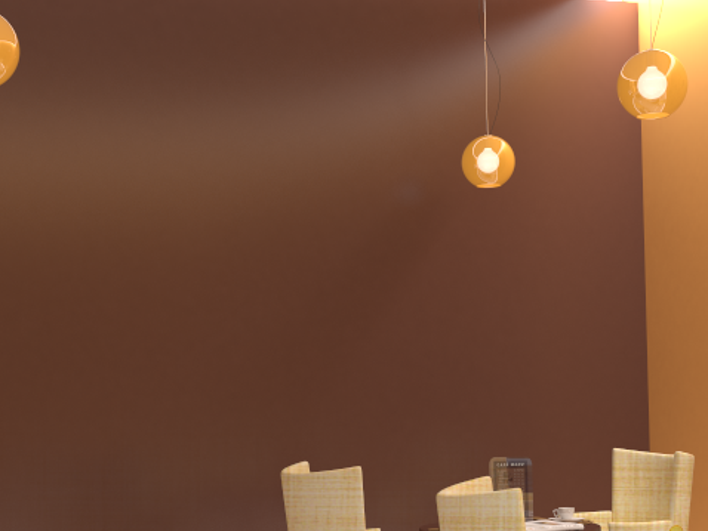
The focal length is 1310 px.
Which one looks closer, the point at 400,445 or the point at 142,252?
the point at 142,252

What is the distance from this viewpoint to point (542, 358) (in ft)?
26.5

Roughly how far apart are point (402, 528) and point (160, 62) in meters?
2.99

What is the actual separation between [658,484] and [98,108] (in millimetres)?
3597

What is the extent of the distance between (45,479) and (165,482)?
678 mm

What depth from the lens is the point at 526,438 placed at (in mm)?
7978

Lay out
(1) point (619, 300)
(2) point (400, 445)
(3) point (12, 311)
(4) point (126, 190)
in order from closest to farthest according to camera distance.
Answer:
(3) point (12, 311)
(4) point (126, 190)
(2) point (400, 445)
(1) point (619, 300)

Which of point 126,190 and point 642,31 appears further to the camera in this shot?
point 642,31

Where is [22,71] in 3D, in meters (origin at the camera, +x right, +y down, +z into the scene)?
(-1.71, -0.99, 6.85)

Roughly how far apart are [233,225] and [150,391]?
105 centimetres

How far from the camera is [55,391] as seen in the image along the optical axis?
22.2ft

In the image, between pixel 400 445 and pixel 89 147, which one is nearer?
pixel 89 147

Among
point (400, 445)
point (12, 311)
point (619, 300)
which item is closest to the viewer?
point (12, 311)

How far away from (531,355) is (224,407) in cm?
198

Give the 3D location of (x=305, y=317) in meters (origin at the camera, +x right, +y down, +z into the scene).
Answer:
(-0.28, 0.30, 7.54)

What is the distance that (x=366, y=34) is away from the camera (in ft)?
25.9

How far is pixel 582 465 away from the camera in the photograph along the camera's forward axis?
8073mm

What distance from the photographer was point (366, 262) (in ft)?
25.4

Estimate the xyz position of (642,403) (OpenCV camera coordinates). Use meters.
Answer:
(1.81, 0.87, 8.24)

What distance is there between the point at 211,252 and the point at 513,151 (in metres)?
2.05

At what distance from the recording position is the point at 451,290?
7911 mm

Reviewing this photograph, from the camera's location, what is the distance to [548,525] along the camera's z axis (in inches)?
234

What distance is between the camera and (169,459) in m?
7.07
